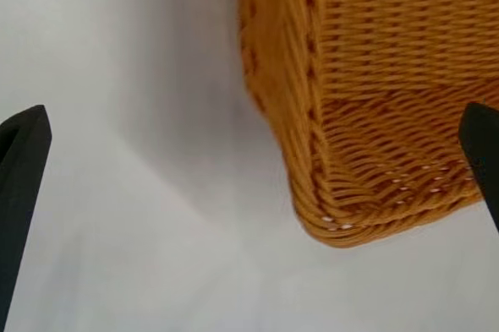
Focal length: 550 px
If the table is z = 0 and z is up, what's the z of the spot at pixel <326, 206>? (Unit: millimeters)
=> around 90 millimetres
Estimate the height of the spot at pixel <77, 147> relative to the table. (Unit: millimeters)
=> around 0 millimetres
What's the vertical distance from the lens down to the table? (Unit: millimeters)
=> around 246 millimetres
